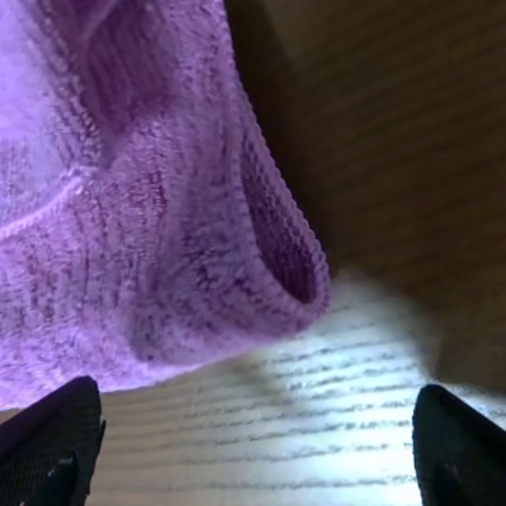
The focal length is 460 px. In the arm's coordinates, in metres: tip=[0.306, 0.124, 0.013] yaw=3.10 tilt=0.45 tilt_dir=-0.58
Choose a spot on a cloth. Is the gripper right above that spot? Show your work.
Cloth: at (61, 236)
Where the gripper would land: (295, 365)
Gap right in the picture: about -0.064 m
Gap up in the picture: about 0.031 m
Picture right, in the arm's axes = (cos(yaw), sin(yaw)) = (cos(3.10), sin(3.10)) = (-0.999, 0.042)
Picture up, in the arm's axes = (-sin(yaw), cos(yaw)) = (-0.042, -0.999)
Move = gap right * picture right + gap up * picture up = -0.064 * (-0.999, 0.042) + 0.031 * (-0.042, -0.999) = (0.063, -0.034) m
Target = tip + move = (0.306, 0.124) + (0.063, -0.034) = (0.369, 0.090) m
Distance to move = sqrt(0.063^2 + (-0.034)^2) = 0.072 m
Lined up (within 0.02 m)? 0.072 >= 0.02, so no
